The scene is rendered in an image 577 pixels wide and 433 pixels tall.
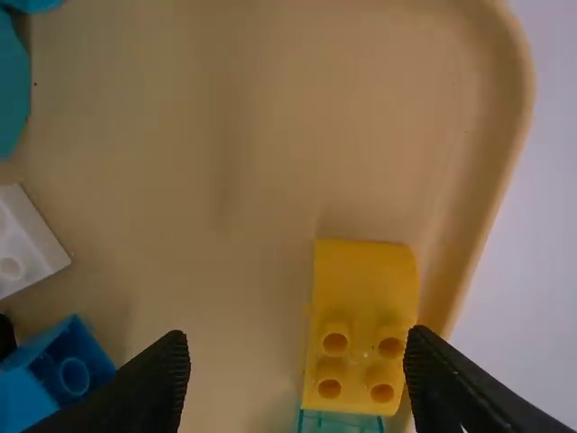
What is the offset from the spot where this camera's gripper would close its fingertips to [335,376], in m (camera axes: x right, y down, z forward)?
(0.012, 0.013, 0.012)

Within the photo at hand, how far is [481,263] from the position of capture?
122 mm

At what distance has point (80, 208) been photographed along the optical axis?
121 millimetres

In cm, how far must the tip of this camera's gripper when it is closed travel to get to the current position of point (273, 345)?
4.1

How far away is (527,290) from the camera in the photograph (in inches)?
4.90

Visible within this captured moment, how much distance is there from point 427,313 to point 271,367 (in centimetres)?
6.2

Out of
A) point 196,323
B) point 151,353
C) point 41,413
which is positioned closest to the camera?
point 151,353

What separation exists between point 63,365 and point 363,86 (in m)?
0.13

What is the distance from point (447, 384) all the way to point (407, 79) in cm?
8.3

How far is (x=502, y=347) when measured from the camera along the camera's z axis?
13.1 centimetres

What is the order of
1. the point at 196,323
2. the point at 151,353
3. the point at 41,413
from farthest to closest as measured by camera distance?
1. the point at 196,323
2. the point at 41,413
3. the point at 151,353

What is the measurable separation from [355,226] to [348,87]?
0.146ft

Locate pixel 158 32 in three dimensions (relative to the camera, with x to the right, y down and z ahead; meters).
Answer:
(-0.041, -0.056, 0.104)

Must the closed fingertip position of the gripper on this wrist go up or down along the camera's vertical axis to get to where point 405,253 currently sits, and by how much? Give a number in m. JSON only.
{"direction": "up", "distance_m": 0.024}

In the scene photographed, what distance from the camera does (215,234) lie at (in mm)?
122

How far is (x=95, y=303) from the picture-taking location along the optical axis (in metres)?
0.13

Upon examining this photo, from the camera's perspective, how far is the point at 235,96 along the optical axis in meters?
0.11

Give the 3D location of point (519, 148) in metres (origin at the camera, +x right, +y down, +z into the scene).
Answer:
(0.071, -0.023, 0.110)

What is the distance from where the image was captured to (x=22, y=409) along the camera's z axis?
0.10m

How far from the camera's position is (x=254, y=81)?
0.11m

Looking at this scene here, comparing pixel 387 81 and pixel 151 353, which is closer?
pixel 151 353

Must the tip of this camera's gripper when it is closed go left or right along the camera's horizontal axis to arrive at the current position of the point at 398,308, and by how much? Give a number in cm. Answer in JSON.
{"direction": "right", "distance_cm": 3.0}

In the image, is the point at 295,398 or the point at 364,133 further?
the point at 295,398

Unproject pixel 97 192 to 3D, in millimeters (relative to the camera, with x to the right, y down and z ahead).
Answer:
(-68, -9, 119)

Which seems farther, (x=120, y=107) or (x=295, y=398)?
(x=295, y=398)

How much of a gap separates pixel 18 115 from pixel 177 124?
1.91 inches

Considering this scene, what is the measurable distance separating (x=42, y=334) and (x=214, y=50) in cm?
11.0
